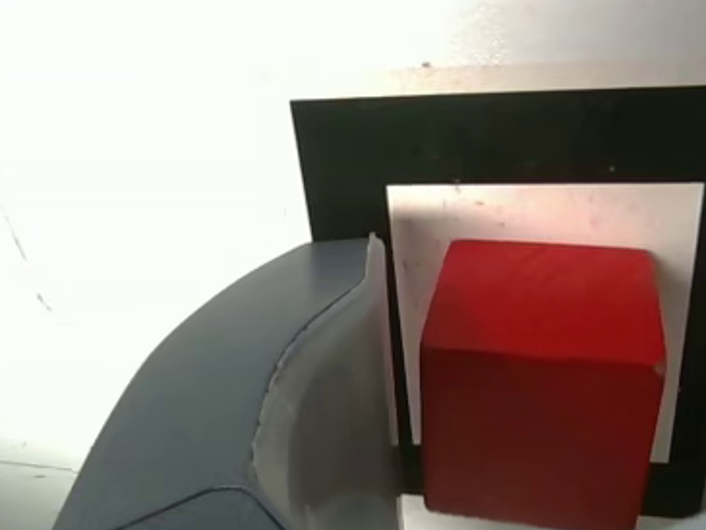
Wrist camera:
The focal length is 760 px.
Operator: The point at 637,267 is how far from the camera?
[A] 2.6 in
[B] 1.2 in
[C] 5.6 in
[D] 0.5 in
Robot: C
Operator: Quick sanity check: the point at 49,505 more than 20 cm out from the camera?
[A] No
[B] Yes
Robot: B
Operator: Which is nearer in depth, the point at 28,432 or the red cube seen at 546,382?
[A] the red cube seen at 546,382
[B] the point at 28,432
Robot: A
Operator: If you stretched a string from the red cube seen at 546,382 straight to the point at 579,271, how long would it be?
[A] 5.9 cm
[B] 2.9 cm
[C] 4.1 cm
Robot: B
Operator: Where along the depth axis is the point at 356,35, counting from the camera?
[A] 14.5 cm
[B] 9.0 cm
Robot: A
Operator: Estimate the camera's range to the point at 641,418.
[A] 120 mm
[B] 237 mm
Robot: A
